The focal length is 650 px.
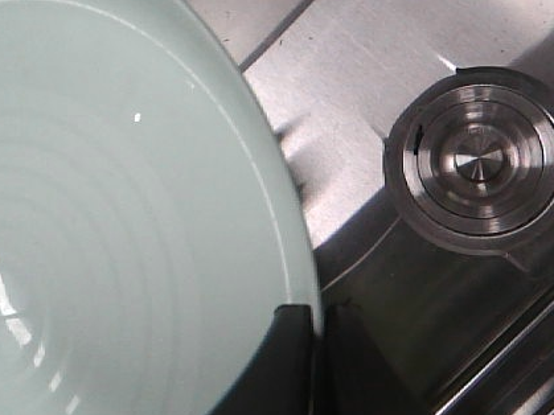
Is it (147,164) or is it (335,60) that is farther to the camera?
(335,60)

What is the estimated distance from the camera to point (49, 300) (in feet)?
0.53

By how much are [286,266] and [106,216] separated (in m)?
0.05

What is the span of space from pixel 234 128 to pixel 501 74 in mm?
368

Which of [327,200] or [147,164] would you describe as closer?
[147,164]

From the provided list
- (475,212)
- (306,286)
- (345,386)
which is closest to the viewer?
(345,386)

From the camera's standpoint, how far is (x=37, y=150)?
0.531 feet

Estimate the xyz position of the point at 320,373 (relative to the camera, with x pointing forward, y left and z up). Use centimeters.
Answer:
(10.5, -0.7, -2.7)

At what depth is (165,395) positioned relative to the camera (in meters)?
0.15

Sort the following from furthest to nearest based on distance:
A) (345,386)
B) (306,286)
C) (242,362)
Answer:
(242,362) → (306,286) → (345,386)

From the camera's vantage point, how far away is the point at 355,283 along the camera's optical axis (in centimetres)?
46.6

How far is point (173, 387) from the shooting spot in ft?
0.49

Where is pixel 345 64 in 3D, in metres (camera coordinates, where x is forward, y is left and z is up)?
(0.487, -0.052, 0.109)

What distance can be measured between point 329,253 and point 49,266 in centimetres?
32.1

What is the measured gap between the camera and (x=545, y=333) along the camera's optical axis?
382 millimetres

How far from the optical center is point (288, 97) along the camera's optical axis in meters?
0.50

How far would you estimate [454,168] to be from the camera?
461 millimetres

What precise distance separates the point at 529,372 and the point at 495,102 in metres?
0.19

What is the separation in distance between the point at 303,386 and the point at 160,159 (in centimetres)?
7.7

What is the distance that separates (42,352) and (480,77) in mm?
385

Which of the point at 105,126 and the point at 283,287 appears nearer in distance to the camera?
the point at 283,287

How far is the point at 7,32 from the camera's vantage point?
0.538ft

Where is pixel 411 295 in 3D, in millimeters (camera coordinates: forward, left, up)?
(443, -93, -61)
